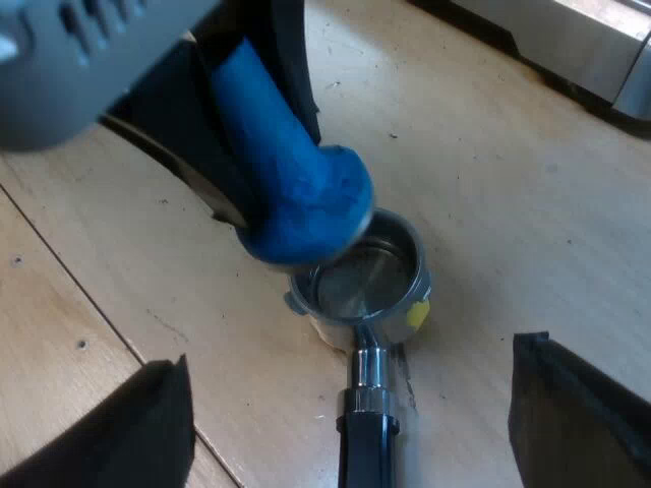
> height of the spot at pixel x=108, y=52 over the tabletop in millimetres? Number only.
216
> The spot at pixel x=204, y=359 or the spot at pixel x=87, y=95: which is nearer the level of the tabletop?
spot at pixel x=204, y=359
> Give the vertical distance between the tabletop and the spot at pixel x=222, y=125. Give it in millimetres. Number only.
135
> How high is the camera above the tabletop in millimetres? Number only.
267
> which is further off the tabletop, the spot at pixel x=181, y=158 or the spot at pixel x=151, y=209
spot at pixel x=181, y=158
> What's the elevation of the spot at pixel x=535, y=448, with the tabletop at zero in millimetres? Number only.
156
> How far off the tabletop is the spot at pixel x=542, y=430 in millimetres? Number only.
161
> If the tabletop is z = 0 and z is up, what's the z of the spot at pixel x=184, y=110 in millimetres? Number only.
154
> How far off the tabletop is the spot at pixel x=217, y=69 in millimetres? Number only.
144
